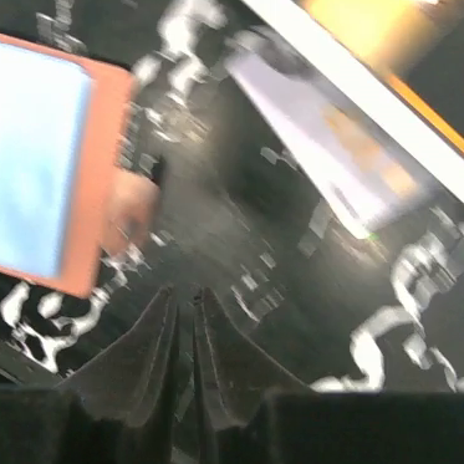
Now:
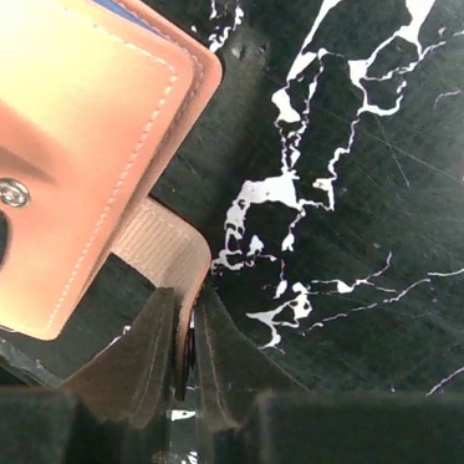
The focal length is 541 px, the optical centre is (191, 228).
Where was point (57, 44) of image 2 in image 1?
out of view
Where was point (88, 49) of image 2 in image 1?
[12, 99]
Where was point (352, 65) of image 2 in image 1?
[152, 113]
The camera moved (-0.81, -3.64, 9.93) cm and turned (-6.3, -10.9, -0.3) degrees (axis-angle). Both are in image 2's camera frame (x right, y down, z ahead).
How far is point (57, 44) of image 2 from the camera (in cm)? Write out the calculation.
Match in image 1: out of view, so can't triangulate
Depth by eye ≈ 11.0 cm
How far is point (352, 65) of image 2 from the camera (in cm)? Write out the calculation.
Match in image 1: (152, 113)
Lens distortion: small
With the camera's turn undone = (152, 113) rotated by (6.3, 10.9, 0.3) degrees = (257, 48)
Parallax in x = 257 - 352 = -95 px
Pixels from centre = 257 - 191 = 66 px
Depth = (focal length × move right - pixels from centre × move ahead) / parallax = (541 × (-0.81) - 66 × 9.93) / (-95) = (-438.21 - 655.38) / (-95) = -1093.59 / (-95) = 11.5 cm
